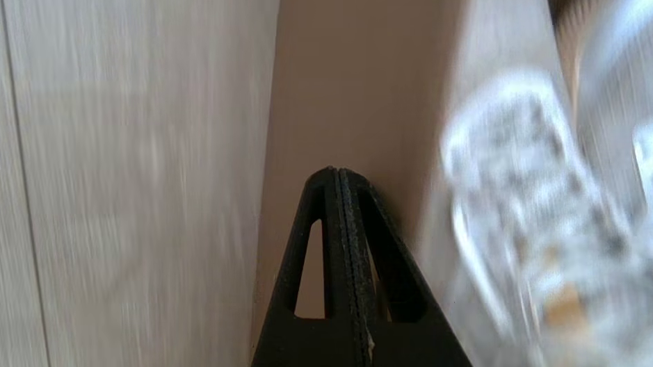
Give me the depth of the spot at pixel (49, 110). Give it in millimeters. Number only.

194

the depth at the spot at pixel (269, 64), in millimeters? Number only.

225

Compute the norm of the vector from the spot at pixel (71, 124) to the spot at pixel (85, 31). Give it in millimeters. Number only.

41

Check whether the spot at pixel (204, 306) lies at a greater depth than the spot at pixel (71, 124).

Yes

The spot at pixel (62, 134) is how far from the camera, in millimeters? Number only.

199

